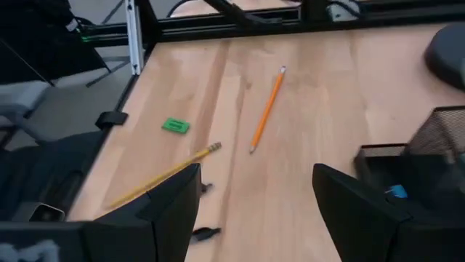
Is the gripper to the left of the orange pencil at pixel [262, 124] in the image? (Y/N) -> Y.
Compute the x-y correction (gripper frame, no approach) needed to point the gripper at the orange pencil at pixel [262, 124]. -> 3.4 cm right, 6.1 cm down.
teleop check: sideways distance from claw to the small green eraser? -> 10.4 cm left.
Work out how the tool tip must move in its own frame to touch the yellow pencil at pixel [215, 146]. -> 3.8 cm left, 8.9 cm down, 22.8 cm forward.
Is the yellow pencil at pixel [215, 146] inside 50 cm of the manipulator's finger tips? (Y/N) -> Y.
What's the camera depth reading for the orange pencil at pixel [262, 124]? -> Around 36.4 cm.
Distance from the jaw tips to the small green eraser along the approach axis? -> Around 27.0 cm.
